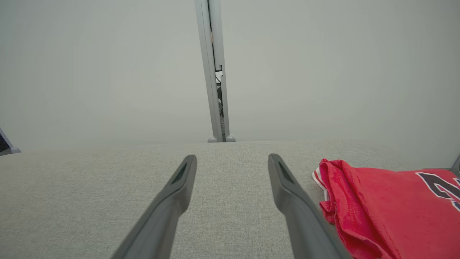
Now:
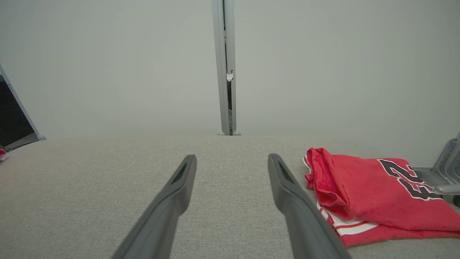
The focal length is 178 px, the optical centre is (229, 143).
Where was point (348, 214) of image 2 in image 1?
out of view
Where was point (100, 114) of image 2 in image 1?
[76, 123]
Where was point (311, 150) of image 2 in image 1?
[325, 164]
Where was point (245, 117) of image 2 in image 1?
[239, 120]
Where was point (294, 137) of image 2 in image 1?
[297, 142]
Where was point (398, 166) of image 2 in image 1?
[444, 181]
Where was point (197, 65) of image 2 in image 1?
[181, 62]
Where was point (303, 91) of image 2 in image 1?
[304, 88]
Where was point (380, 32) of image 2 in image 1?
[390, 16]
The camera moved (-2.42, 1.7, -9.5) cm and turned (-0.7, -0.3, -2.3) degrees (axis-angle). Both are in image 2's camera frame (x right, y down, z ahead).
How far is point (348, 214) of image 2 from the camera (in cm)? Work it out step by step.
Same point in image 1: out of view, so can't triangulate
Estimated depth: about 22.3 cm
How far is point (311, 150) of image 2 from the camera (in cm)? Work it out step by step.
Same point in image 1: (325, 164)
Lens distortion: small
Without the rotation = (325, 164) rotated by (0.7, 0.3, 2.3) degrees = (325, 166)
Shift in y = 166 - 150 = 16 px
Pixels from centre = 166 - 143 = 23 px
Depth = (focal length * move down - pixels from centre * move ahead) / shift = (178 * 1.7 - 23 * (-9.5)) / 16 = (302.6 - (-218.5)) / 16 = 521.1 / 16 = 32.6 cm
